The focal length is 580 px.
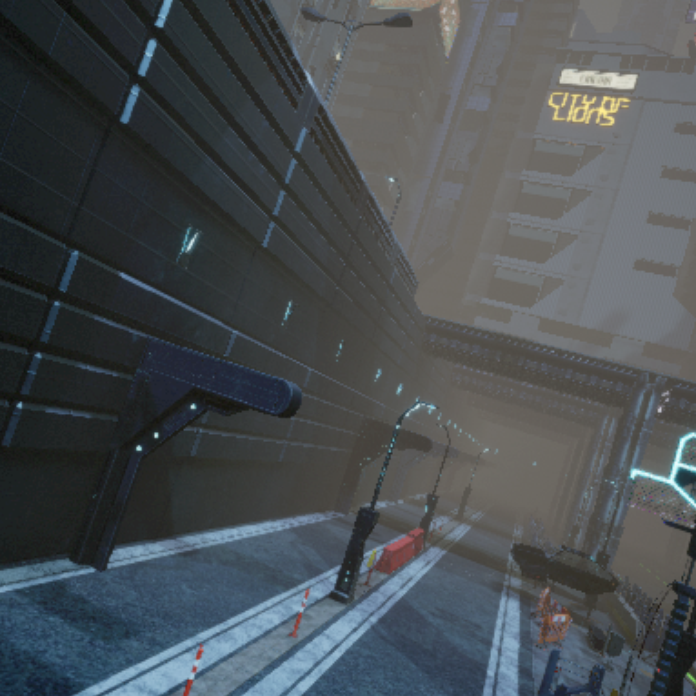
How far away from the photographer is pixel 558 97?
261 ft

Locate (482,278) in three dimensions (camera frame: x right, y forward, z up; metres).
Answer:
(18.10, 80.41, 9.28)

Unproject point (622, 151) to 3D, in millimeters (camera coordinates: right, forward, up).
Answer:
(34343, 75701, 24586)

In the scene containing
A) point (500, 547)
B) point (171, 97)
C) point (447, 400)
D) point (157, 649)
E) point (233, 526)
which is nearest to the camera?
point (157, 649)

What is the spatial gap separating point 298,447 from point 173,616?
1154cm

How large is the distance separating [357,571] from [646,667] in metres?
11.0

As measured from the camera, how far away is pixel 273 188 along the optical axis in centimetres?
1554

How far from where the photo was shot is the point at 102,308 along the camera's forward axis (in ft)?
35.9

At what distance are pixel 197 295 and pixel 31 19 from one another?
21.9ft

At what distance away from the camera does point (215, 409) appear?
38.4ft

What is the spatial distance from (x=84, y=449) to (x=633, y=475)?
11.4m

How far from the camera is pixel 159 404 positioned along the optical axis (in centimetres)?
1185

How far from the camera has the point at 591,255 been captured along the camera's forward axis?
7409cm

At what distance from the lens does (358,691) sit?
10.3m

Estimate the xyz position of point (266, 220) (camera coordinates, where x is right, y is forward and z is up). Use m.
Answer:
(-2.23, 15.63, 3.39)

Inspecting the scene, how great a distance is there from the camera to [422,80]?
69808 millimetres

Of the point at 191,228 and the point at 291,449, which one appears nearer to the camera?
the point at 191,228

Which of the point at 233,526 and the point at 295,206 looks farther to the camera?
the point at 233,526

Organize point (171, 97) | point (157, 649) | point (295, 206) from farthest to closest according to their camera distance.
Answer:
1. point (295, 206)
2. point (171, 97)
3. point (157, 649)

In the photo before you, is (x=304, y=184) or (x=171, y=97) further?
(x=304, y=184)

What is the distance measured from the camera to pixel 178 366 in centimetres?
1194

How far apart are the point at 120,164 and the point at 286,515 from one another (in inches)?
657

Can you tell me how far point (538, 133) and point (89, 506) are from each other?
8043 cm
